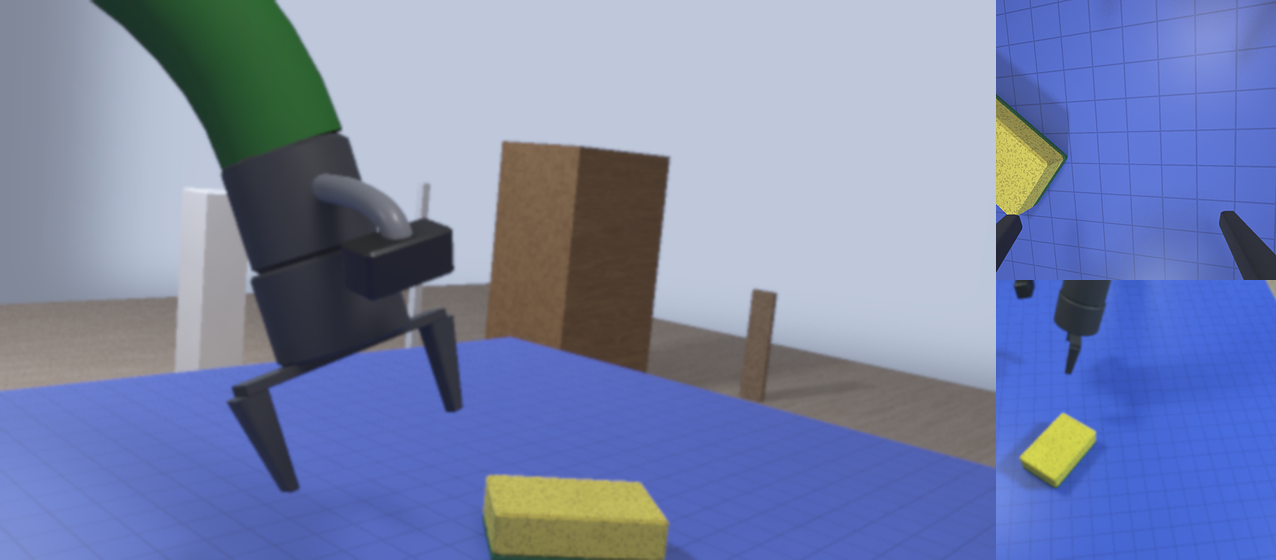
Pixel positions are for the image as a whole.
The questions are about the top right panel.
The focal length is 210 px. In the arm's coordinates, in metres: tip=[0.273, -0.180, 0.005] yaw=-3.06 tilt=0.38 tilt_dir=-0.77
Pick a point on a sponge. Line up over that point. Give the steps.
Sponge: pixel (1022, 161)
Spot straight below the gripper: (1150, 174)
Offset right in the image ≈ -0.107 m
Offset up in the image ≈ 0.016 m
Image right, in the arm's axes = (cos(yaw), sin(yaw)) = (cos(-3.06), sin(-3.06)) = (-0.997, -0.082)
Image up, in the arm's axes = (-sin(yaw), cos(yaw)) = (0.082, -0.997)
Move = offset right × image right + offset up × image up = -0.107 × (-0.997, -0.082) + 0.016 × (0.082, -0.997) = (0.108, -0.007) m
Target = tip + move = (0.273, -0.180) + (0.108, -0.007) = (0.381, -0.187) m
Length of the move = √(0.108² + (-0.007)²) = 0.108 m
Lined up already (within 0.02 m)? 0.108 ≥ 0.02, so no
